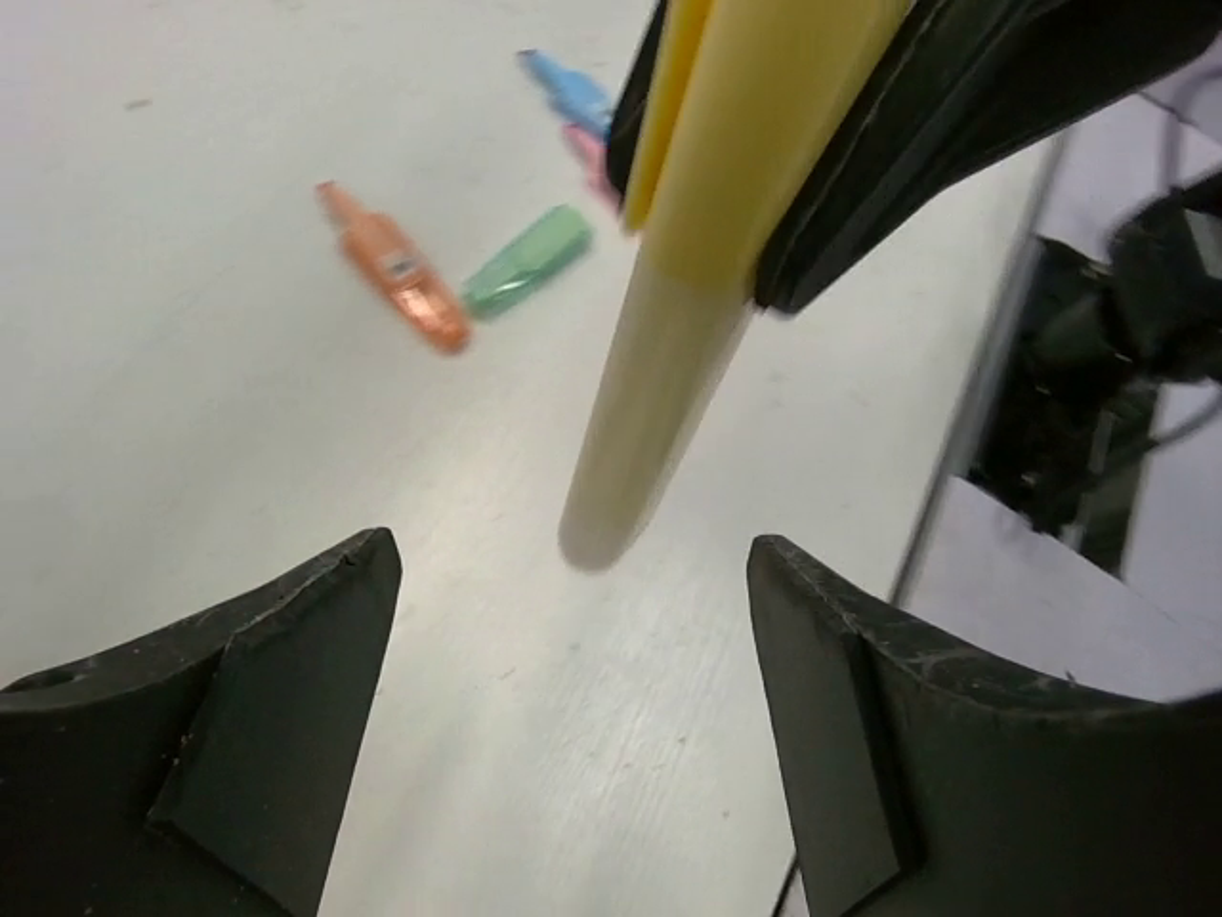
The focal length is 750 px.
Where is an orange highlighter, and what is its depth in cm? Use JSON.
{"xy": [375, 243], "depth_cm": 38.6}
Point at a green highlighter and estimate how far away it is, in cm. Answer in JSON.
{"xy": [558, 237], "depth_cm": 41.9}
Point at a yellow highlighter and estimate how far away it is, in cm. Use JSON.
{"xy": [757, 77], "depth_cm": 6.3}
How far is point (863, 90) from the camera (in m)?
0.070
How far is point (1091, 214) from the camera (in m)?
0.525
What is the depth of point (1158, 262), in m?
0.362
